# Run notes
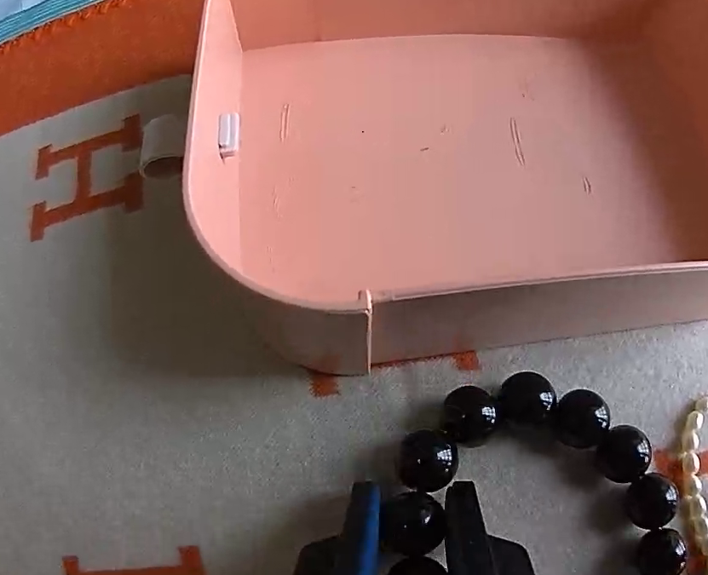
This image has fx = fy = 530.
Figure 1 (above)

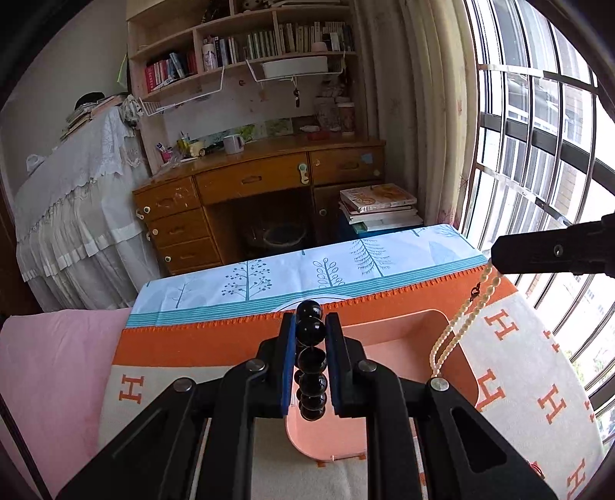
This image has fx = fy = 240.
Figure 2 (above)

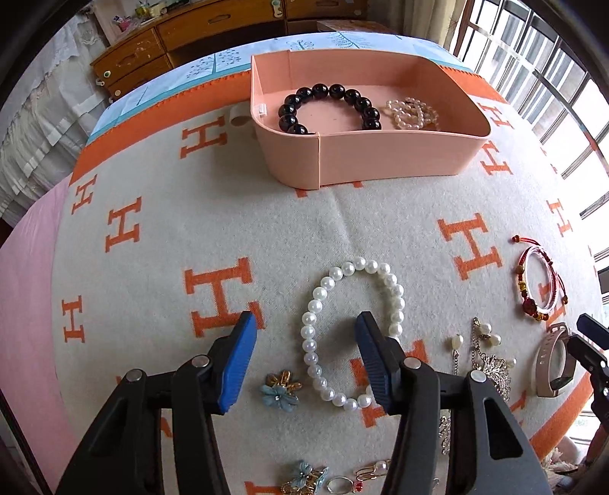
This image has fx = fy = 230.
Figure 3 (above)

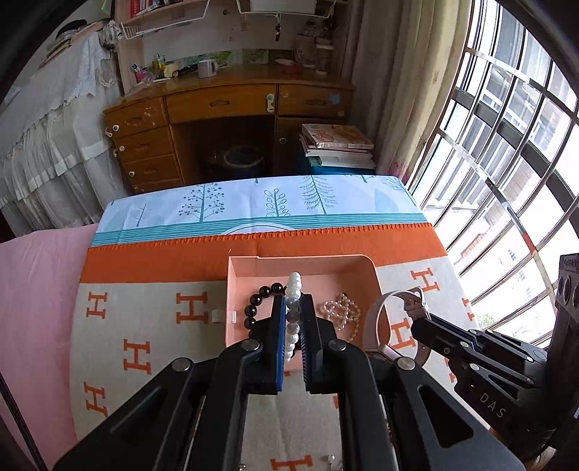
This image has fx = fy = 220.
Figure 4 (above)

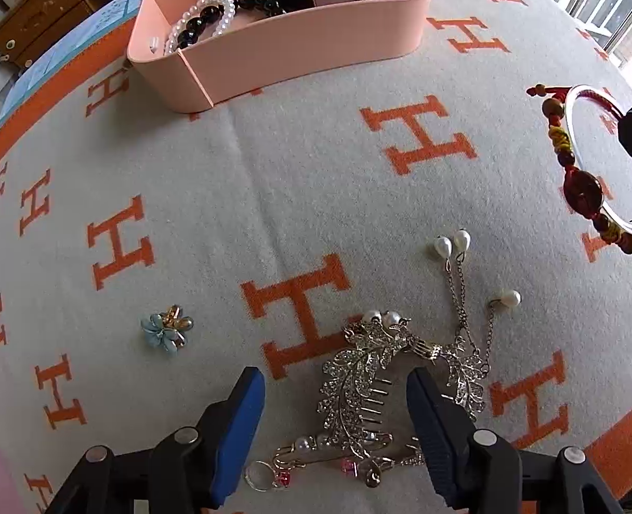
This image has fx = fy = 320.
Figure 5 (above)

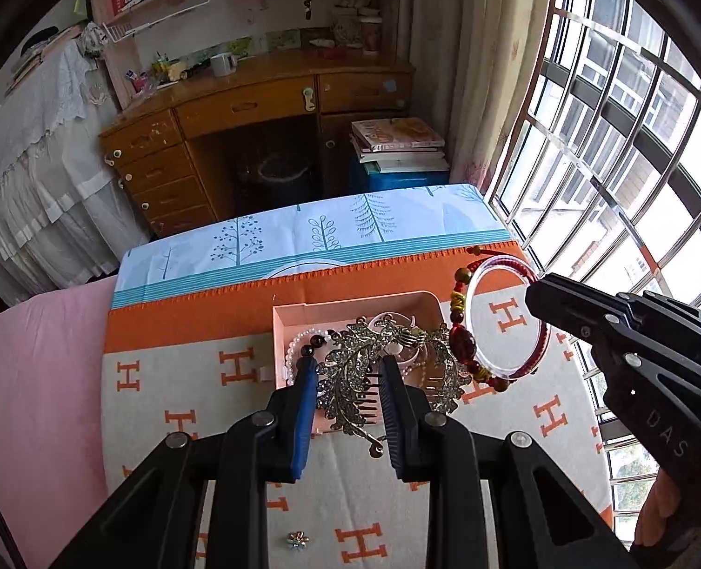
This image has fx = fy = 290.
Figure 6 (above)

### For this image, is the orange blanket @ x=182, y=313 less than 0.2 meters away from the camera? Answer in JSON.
{"result": false}

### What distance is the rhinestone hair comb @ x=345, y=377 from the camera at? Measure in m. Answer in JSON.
{"result_m": 0.13}

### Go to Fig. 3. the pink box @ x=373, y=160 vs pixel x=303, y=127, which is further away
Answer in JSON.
{"result": "pixel x=303, y=127"}

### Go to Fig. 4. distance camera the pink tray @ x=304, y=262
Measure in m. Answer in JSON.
{"result_m": 0.27}

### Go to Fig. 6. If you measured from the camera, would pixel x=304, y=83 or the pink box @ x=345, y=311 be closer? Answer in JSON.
{"result": "pink box @ x=345, y=311"}

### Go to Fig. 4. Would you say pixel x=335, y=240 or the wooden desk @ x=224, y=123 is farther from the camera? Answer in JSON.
{"result": "wooden desk @ x=224, y=123"}

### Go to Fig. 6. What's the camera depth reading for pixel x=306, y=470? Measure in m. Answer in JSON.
{"result_m": 0.25}

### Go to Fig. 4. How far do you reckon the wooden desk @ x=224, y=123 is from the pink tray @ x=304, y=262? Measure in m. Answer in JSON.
{"result_m": 1.21}

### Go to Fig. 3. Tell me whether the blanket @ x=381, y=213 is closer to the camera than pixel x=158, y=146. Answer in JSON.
{"result": true}

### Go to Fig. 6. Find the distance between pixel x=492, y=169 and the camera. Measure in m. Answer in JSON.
{"result_m": 0.63}

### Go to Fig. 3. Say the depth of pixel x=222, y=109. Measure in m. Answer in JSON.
{"result_m": 0.19}

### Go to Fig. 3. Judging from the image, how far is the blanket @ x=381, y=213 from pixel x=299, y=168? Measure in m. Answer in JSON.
{"result_m": 0.06}

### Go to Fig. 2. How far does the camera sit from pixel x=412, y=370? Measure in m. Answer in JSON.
{"result_m": 0.22}

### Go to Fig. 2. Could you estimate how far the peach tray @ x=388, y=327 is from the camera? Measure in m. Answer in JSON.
{"result_m": 0.24}

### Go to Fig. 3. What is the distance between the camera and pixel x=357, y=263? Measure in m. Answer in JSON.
{"result_m": 0.13}

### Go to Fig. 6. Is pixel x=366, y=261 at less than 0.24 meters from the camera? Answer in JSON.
{"result": false}

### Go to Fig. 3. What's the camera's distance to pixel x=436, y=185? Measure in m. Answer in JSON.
{"result_m": 0.15}

